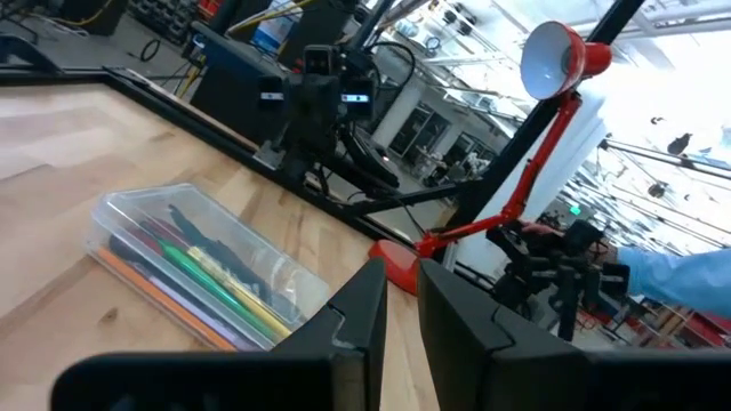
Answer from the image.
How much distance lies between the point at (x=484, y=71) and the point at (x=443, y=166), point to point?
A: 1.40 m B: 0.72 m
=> A
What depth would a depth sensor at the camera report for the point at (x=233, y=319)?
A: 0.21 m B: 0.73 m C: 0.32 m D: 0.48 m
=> C
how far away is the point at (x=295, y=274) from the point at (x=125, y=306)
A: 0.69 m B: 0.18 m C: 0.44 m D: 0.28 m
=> B
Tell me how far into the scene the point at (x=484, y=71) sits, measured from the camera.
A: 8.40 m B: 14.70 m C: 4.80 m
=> C
